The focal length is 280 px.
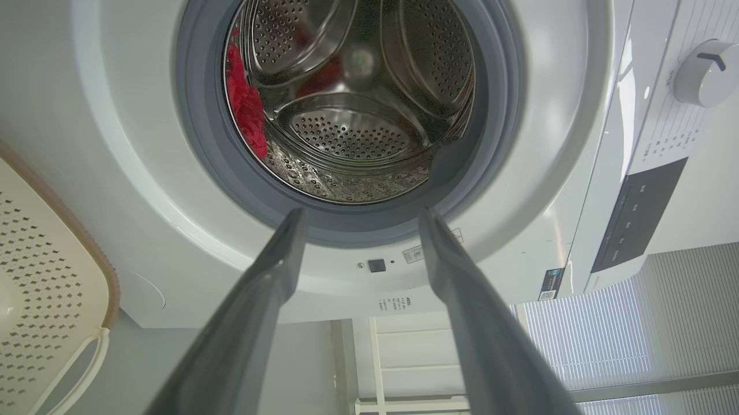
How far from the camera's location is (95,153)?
29.9 cm

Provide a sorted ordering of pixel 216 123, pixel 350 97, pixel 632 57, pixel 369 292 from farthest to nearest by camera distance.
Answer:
1. pixel 350 97
2. pixel 369 292
3. pixel 216 123
4. pixel 632 57

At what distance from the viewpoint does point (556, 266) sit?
37.0 cm

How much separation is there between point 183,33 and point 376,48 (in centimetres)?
42.6

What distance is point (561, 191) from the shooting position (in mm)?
309

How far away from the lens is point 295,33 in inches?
23.46

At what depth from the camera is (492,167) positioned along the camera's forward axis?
31.4cm

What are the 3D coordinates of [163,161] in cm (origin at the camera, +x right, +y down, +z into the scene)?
(-23.4, -4.5, 32.4)

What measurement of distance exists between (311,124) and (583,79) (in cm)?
56.8

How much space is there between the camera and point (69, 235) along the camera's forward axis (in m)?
0.323

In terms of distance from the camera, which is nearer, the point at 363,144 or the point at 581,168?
the point at 581,168

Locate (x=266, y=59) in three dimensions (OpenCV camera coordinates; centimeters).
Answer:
(-22.1, -31.2, 62.4)

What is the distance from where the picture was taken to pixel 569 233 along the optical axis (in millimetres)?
340

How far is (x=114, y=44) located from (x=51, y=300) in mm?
342

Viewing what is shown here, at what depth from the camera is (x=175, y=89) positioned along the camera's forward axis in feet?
0.923

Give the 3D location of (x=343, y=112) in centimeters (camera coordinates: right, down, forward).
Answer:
(-5.5, -21.0, 68.7)

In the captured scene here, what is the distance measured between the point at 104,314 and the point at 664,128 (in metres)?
0.676

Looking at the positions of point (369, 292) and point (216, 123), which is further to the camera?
point (369, 292)

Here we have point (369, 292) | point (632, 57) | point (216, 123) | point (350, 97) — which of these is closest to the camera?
point (632, 57)

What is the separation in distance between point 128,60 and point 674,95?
0.531 m

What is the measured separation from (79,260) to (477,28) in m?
0.515

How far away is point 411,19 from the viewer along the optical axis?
554mm

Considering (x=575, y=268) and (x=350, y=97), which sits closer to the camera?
(x=575, y=268)
